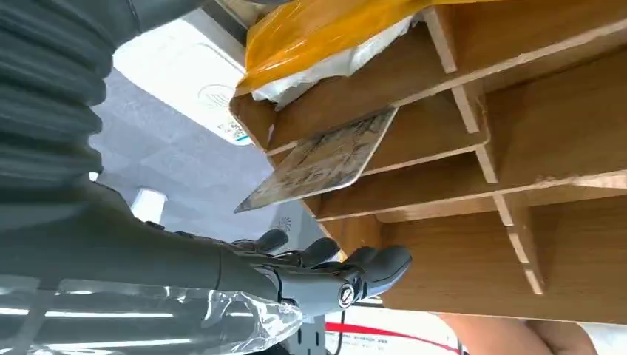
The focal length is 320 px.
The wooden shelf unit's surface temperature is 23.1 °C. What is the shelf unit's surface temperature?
23.1 °C

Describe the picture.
A dark robotic hand reaches beside a brown wooden shelf unit, with a flat brownish panel sticking out of it, orange-yellow wrapping at the top and a grey floor behind.

what is distance of the card at 323,158 to the camera
The distance between the lens and the card at 323,158 is 11.9 centimeters.

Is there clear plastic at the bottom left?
Yes, there is.

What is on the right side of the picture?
A wooden shelf with compartments

